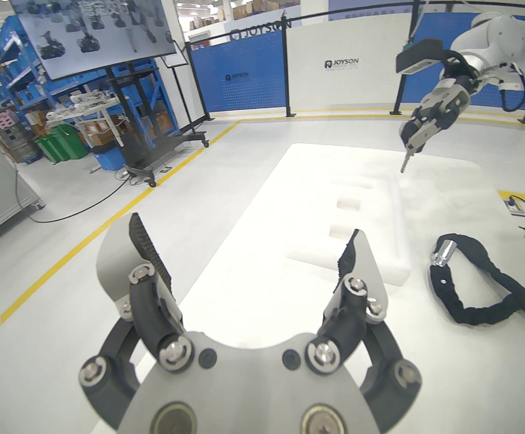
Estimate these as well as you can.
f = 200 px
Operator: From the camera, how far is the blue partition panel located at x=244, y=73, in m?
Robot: 2.848
